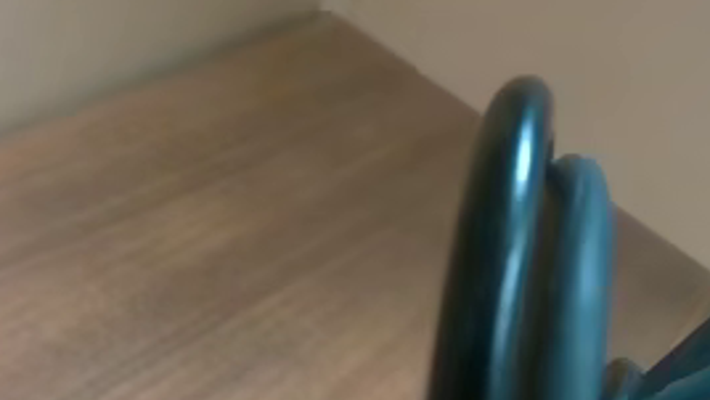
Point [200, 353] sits 594 mm from the camera.
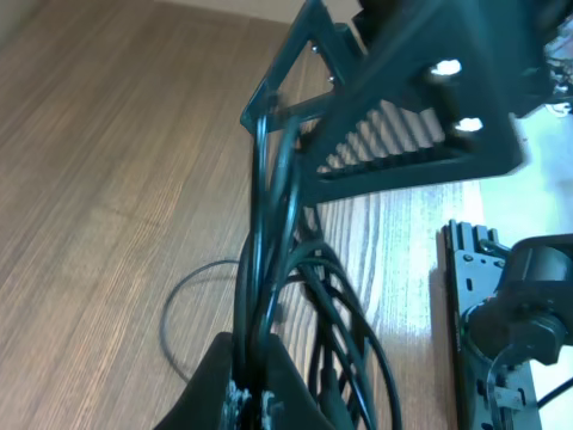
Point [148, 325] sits 403 mm from the camera.
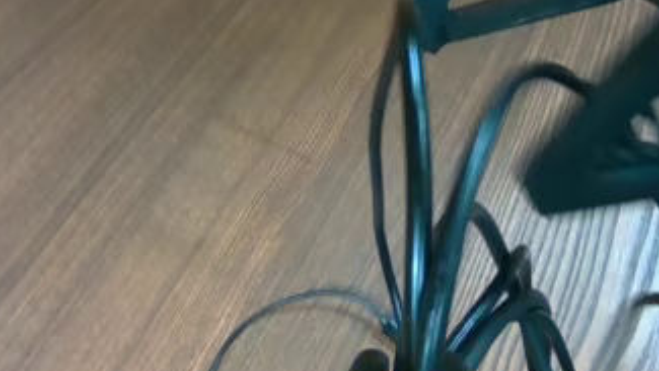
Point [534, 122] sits 523 mm from the camera.
